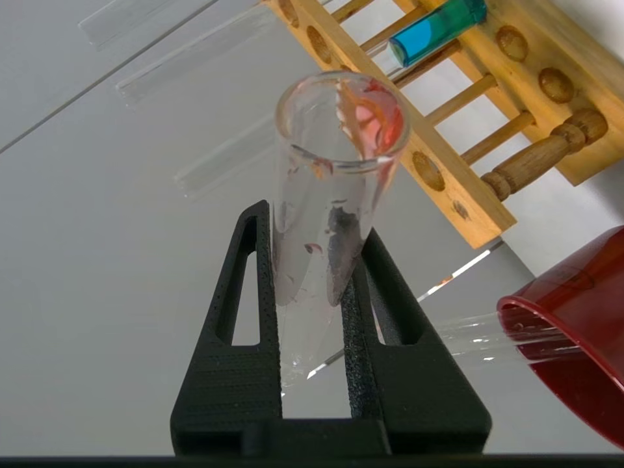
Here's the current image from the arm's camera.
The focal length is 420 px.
closer one (the point at (21, 90), the dark red cup at (602, 324)): the dark red cup at (602, 324)
the point at (23, 437) camera distance: 405 mm
depth separation the point at (311, 28) to the point at (57, 106): 246 mm
Distance (the point at (57, 106), the dark red cup at (602, 324)): 538 mm
depth to the point at (4, 342): 424 mm
